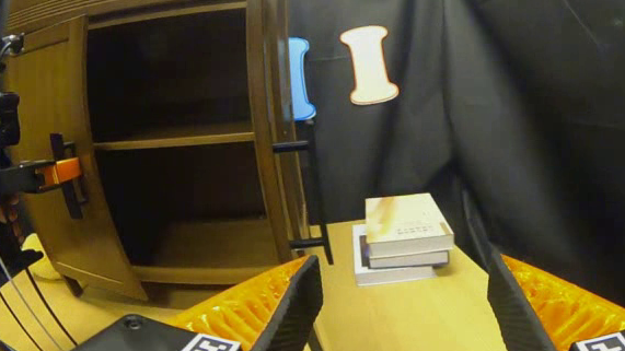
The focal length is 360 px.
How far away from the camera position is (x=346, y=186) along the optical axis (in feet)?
4.157

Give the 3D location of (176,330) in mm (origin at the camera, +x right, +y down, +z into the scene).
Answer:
(-42, 51, 88)

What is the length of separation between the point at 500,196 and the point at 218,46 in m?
0.890

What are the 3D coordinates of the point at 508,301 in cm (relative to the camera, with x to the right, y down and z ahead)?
(6.5, 5.5, 10.6)

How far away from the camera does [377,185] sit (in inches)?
50.07

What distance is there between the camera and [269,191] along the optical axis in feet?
0.834

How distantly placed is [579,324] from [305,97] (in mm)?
1182

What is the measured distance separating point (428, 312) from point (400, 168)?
767 millimetres

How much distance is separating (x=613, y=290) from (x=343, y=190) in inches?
36.96

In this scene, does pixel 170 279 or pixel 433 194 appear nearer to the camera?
pixel 170 279

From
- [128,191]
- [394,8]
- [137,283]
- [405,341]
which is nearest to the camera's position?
[405,341]

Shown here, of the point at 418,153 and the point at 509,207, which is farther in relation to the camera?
the point at 418,153

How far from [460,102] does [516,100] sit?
23.5 cm

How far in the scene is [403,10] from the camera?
1145 mm

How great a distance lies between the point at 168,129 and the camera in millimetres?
629

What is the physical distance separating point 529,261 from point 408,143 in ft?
2.093

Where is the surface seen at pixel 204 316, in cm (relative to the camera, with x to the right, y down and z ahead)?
(-3.9, 5.5, 10.8)

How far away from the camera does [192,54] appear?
74.5cm

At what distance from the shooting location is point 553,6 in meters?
0.537

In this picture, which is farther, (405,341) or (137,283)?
(137,283)

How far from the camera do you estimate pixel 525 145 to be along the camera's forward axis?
32.17 inches

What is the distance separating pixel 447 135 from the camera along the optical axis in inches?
45.82

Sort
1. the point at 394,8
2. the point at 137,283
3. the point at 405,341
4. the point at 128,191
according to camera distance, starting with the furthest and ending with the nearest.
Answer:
the point at 394,8, the point at 128,191, the point at 137,283, the point at 405,341
